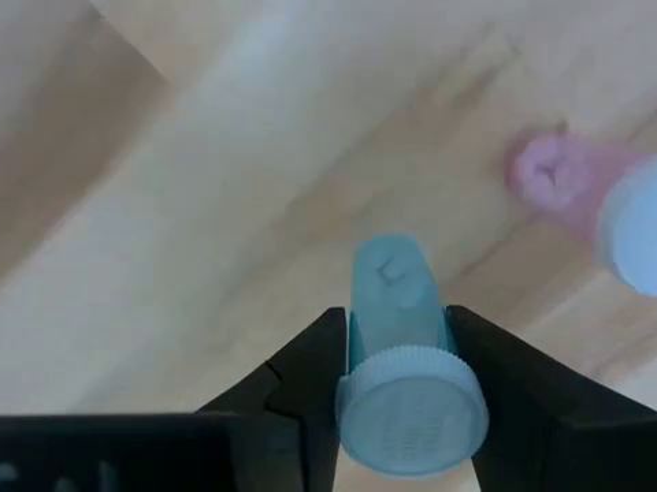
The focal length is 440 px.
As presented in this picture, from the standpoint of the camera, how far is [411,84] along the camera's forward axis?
0.435ft

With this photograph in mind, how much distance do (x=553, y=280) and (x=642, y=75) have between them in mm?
70

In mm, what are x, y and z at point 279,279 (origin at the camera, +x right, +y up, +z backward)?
(-17, -12, -156)

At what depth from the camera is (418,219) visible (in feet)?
0.480

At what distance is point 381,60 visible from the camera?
131mm

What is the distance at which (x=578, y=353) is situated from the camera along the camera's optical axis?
0.528 feet

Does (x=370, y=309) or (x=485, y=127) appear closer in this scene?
(x=370, y=309)

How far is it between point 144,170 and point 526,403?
0.423ft

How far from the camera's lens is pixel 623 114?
0.435 feet

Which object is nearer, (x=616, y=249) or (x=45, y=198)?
(x=616, y=249)

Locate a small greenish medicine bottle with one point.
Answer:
[394,347]

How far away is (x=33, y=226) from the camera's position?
153 millimetres

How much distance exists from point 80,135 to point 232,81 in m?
0.051

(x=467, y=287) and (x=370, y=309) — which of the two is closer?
(x=370, y=309)

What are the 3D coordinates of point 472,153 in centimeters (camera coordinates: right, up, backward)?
(4.6, 2.9, -13.9)

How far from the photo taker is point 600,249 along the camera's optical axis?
0.281 ft

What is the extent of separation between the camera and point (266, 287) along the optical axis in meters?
0.157

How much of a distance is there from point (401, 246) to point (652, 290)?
63 millimetres
